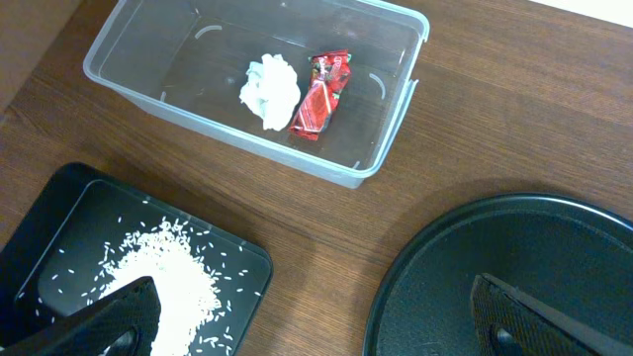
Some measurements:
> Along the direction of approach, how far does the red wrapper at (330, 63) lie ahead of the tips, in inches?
Around 13.6 in
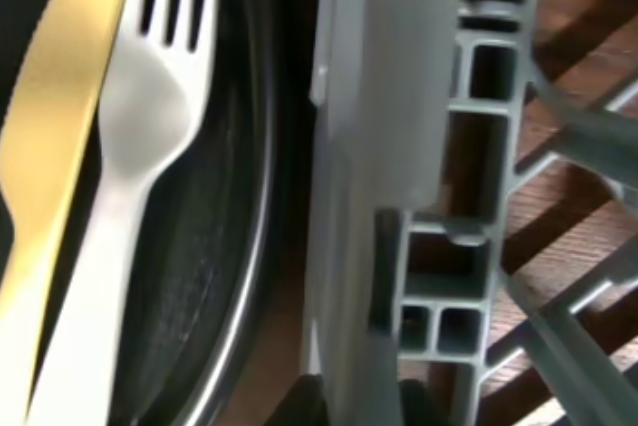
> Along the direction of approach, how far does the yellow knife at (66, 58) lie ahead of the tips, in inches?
Around 2.9 in
